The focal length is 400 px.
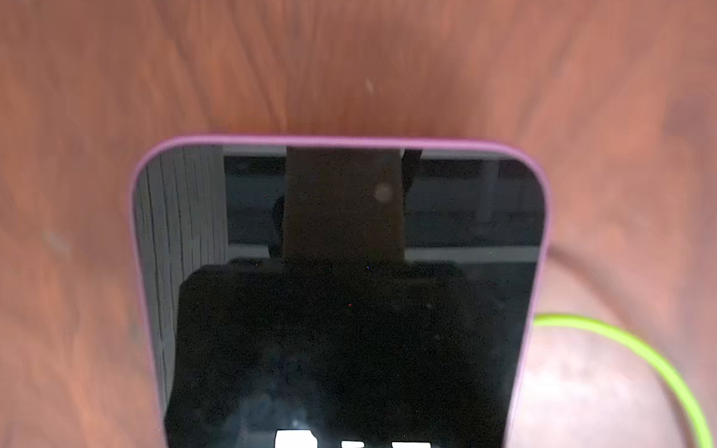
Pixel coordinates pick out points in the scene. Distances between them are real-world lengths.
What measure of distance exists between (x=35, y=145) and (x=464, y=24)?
0.324 feet

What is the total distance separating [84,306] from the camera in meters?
0.10

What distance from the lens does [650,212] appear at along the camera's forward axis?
0.10 metres

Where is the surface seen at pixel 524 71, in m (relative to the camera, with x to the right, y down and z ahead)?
(0.033, -0.029, 0.085)

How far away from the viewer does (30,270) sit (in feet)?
0.33

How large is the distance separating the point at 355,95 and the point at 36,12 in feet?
0.23

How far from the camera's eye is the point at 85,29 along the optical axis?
84mm

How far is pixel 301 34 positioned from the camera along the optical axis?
83 millimetres

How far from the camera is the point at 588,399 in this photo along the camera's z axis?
10.9 centimetres

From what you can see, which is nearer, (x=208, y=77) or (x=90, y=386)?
(x=208, y=77)

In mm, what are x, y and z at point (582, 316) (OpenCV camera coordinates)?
(55, 22, 100)

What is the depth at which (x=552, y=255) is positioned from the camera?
97mm

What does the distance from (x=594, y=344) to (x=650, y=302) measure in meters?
0.02

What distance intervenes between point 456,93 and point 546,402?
0.265 ft

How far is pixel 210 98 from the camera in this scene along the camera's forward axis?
86 mm

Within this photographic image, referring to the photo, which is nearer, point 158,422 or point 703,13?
point 703,13

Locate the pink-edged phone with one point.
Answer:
(342, 319)
